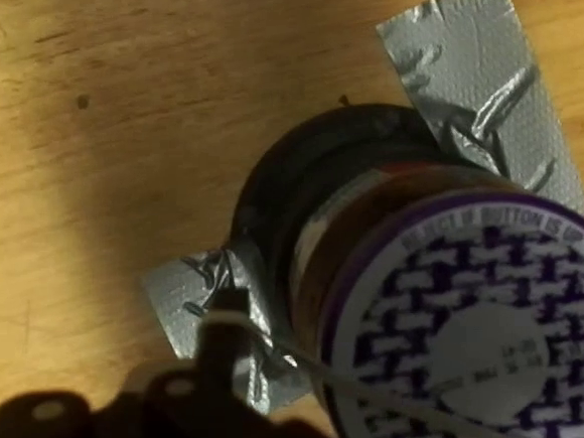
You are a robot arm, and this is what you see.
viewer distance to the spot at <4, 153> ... 25.9 cm.
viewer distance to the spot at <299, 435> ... 9.6 cm.
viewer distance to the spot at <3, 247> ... 26.6 cm.
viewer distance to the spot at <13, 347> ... 27.3 cm.
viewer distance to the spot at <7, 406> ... 11.0 cm.
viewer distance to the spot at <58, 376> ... 27.7 cm.
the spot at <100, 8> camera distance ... 25.2 cm.
